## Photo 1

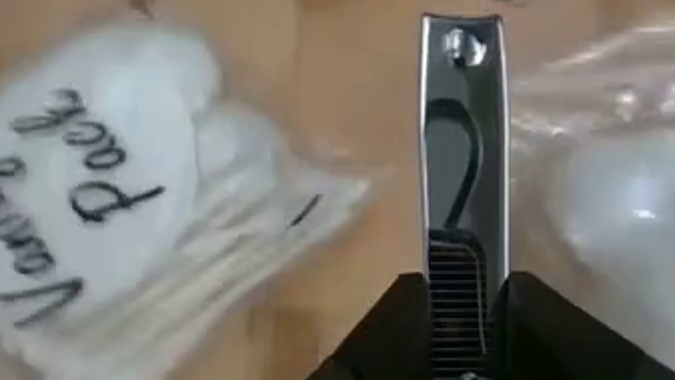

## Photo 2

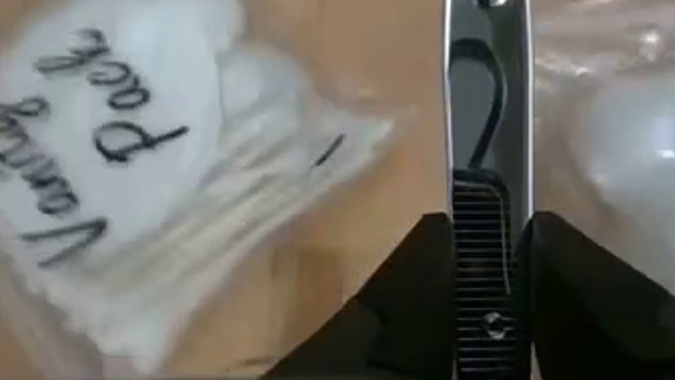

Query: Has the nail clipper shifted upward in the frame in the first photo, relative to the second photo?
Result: no
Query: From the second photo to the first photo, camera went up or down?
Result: up
